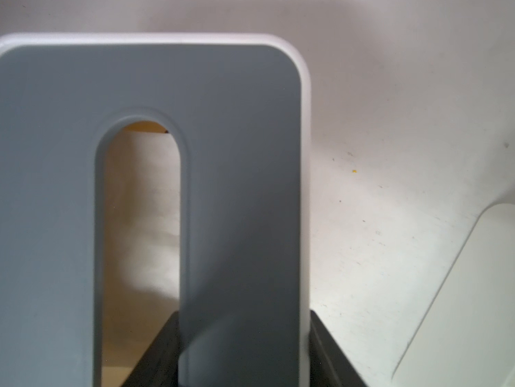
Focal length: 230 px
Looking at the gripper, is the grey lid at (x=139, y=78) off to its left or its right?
left
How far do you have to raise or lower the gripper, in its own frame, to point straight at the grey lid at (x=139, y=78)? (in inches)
up: 3.3 inches
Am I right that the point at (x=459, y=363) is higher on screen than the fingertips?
no
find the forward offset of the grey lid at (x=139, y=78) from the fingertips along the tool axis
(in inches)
1.0 inches
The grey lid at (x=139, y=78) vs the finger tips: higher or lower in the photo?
higher
